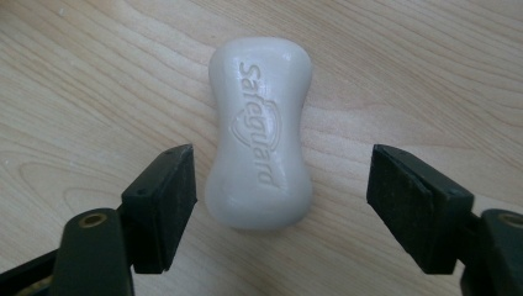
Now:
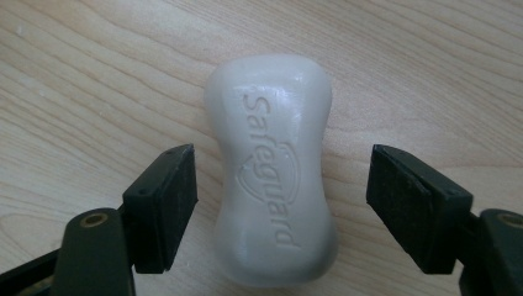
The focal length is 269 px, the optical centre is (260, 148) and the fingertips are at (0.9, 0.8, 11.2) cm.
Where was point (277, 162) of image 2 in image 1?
[264, 116]
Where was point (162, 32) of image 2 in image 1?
[178, 21]
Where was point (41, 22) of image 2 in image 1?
[79, 6]
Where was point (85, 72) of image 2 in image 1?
[111, 47]
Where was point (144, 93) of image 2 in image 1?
[159, 67]
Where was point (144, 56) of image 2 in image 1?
[161, 38]
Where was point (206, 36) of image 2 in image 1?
[214, 26]
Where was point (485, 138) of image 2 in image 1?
[440, 123]
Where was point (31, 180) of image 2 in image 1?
[53, 134]
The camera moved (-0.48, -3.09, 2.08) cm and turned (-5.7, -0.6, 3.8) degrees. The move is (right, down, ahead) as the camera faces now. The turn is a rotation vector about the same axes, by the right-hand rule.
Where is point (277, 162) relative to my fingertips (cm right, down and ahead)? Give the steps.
Same point in image 1: (264, 116)
Lens distortion: small
Corrected for the turn = (264, 116) rotated by (5.7, 0.6, -3.8) degrees = (264, 88)
Disparity in y = 88 - 162 = -74 px
Pixels from centre = 88 - 148 = -60 px
Depth = (focal length * move down - pixels from centre * move ahead) / disparity = (269 * (-3.09) - (-60) * 2.08) / (-74) = (-831.21 - (-124.8)) / (-74) = -706.41 / (-74) = 9.5 cm
Right of the camera = (x - centre x) * depth / focal length = (277 - 260) * 9.5 / 269 = 0.6 cm
Down from the camera = (y - centre y) * depth / focal length = (162 - 148) * 9.5 / 269 = 0.5 cm
Offset = (right, down, depth) - fingertips = (0.6, 0.5, 9.5) - (0.9, 0.8, 11.2) = (-0.3, -0.3, -1.7) cm
Would closing now pinch that exact spot? yes
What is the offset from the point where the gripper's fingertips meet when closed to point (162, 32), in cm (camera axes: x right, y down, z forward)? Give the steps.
Same point in image 1: (178, 21)
Lens distortion: small
Corrected for the turn = (178, 21) rotated by (5.7, 0.6, -3.8) degrees = (167, -7)
Disparity in y = -7 - 32 = -39 px
Pixels from centre = -7 - 148 = -155 px
Depth = (focal length * move down - pixels from centre * move ahead) / disparity = (269 * (-3.09) - (-155) * 2.08) / (-39) = (-831.21 - (-322.4)) / (-39) = -508.81 / (-39) = 13.0 cm
Right of the camera = (x - centre x) * depth / focal length = (162 - 260) * 13.0 / 269 = -4.7 cm
Down from the camera = (y - centre y) * depth / focal length = (32 - 148) * 13.0 / 269 = -5.6 cm
Offset = (right, down, depth) - fingertips = (-4.7, -5.6, 13.0) - (0.9, 0.8, 11.2) = (-5.6, -6.4, 1.8) cm
Would closing now pinch that exact spot? no
